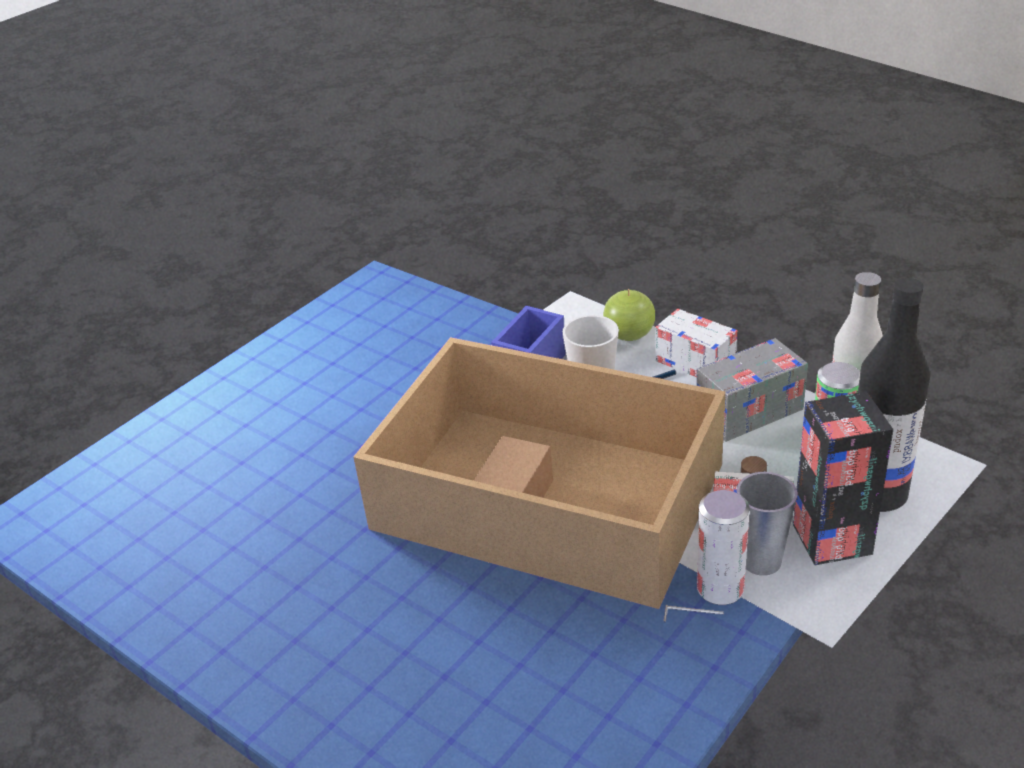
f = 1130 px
- What depth would a depth sensor at the camera report for the bottle at (899, 387)? Report lengths in m. Roughly is fine.
- 1.3 meters
- For my depth test, please say which of the box at (692, 342) and pixel (912, 155) is the farther object.
- pixel (912, 155)
- Of pixel (695, 355) and the can at (722, 546), which lies nearer to the camera?
- the can at (722, 546)
